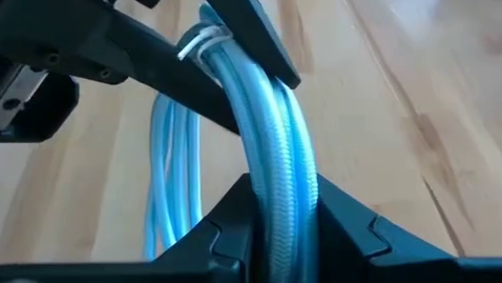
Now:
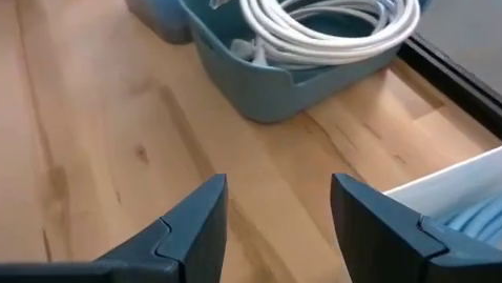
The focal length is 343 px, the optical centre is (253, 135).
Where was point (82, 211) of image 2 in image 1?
[466, 169]
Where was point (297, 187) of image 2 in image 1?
out of view
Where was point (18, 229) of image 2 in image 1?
[393, 170]
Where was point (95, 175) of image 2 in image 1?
[470, 131]
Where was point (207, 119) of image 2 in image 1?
out of view
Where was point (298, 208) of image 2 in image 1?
out of view
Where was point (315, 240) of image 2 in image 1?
out of view
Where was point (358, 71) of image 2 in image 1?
out of view
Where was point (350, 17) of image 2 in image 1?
out of view
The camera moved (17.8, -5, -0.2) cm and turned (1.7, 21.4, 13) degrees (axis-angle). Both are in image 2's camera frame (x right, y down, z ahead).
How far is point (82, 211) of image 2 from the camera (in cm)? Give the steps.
Same point in image 1: (466, 169)
Lens distortion: small
With the camera's turn undone = (466, 169) rotated by (-1.7, -21.4, -13) degrees = (320, 145)
Disparity in x = 320 - 82 = 238 px
Pixels from centre = 320 - 253 = 67 px
Depth = (focal length * move right - pixels from centre * move ahead) / disparity = (343 * 17.8 - 67 * (-0.2)) / 238 = (6105.4 - (-13.4)) / 238 = 6118.8 / 238 = 25.7 cm
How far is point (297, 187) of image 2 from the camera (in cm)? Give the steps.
Same point in image 1: out of view, so can't triangulate
Depth by eye: about 26.4 cm
